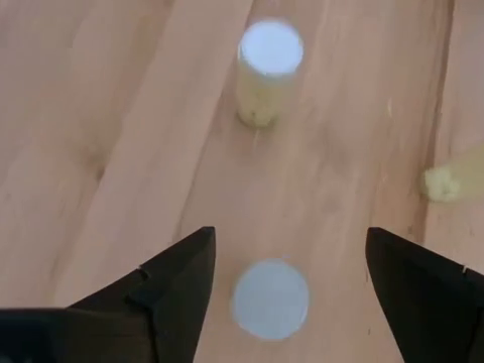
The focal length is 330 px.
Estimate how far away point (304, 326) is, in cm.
17.5
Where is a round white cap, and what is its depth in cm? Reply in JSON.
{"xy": [271, 288], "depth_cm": 11.3}
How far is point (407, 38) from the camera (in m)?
0.231
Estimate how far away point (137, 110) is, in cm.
19.4
